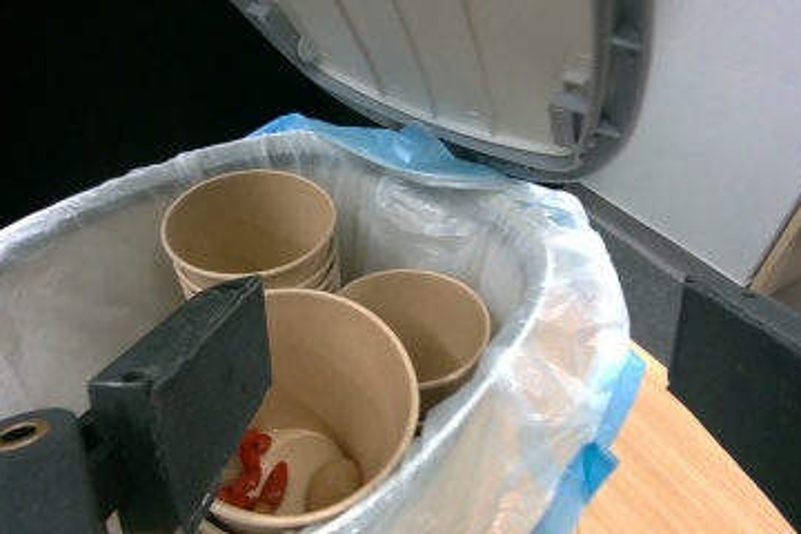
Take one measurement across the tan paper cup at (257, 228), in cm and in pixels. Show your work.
True size ≈ 7.4 cm
Edges: (161, 228), (332, 228)
Size in pixels = 332 - 161 = 171 px
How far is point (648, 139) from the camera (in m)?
1.522
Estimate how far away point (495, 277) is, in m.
0.230
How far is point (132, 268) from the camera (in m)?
0.232
